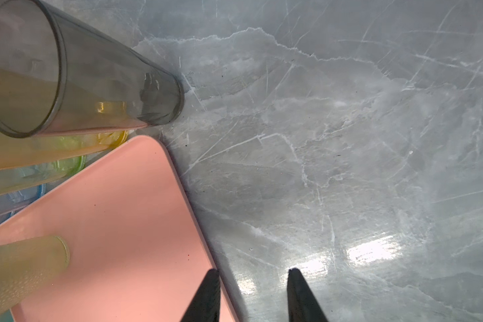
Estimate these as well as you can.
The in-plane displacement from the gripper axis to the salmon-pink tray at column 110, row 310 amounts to 8.3 inches left and 9.4 inches down.
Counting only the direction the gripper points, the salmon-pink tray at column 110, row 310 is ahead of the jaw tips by 5.0 inches.
